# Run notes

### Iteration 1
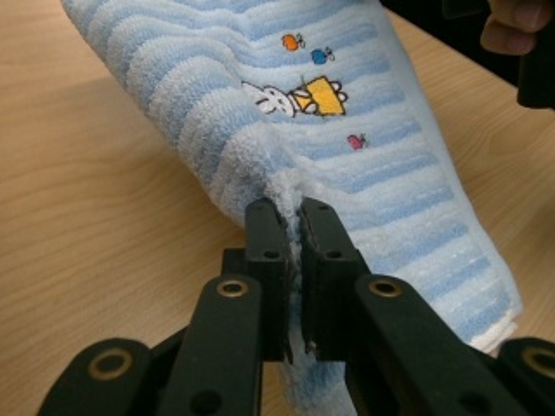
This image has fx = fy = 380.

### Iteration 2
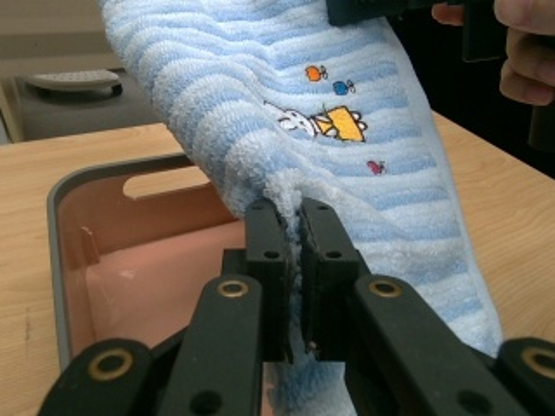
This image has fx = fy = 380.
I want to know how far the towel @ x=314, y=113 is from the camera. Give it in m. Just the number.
0.18
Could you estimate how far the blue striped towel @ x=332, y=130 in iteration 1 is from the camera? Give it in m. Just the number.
0.19
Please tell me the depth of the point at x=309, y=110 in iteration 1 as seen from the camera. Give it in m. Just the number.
0.19
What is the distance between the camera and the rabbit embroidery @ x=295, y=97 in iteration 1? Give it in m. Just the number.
0.19
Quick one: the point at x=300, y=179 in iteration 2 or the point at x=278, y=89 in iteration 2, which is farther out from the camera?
point at x=278, y=89 in iteration 2
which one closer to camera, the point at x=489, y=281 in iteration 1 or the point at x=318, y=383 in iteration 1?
point at x=318, y=383 in iteration 1
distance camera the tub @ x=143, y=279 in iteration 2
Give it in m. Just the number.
0.31
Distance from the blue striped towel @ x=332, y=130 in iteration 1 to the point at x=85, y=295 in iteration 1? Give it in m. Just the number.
0.13
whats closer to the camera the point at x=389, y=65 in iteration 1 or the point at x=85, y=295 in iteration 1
point at x=85, y=295 in iteration 1
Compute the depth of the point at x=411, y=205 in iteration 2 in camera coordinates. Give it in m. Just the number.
0.18
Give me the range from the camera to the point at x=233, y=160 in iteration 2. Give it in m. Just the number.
0.12
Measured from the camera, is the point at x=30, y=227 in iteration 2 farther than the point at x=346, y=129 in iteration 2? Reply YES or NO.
YES
